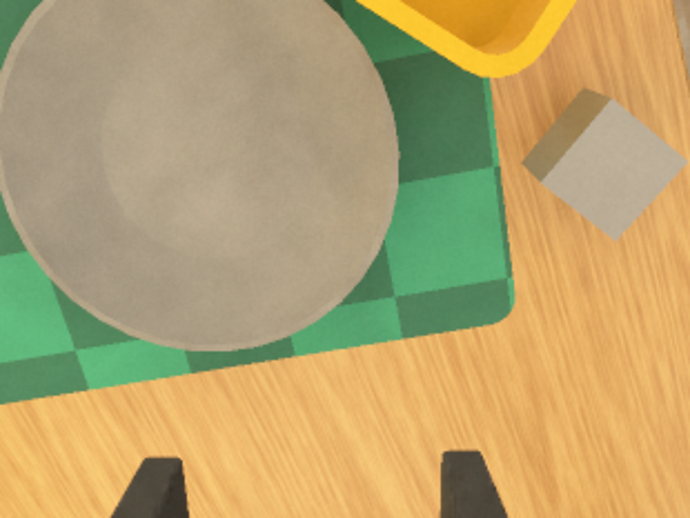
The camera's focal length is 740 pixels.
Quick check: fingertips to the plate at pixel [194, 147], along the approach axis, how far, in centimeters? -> 15.6 centimeters
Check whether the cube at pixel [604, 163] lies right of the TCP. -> yes
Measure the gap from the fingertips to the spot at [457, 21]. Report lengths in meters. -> 0.187 meters
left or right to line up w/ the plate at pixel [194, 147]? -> left
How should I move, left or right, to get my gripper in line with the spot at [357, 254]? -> right
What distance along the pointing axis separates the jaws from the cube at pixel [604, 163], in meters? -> 0.121 meters
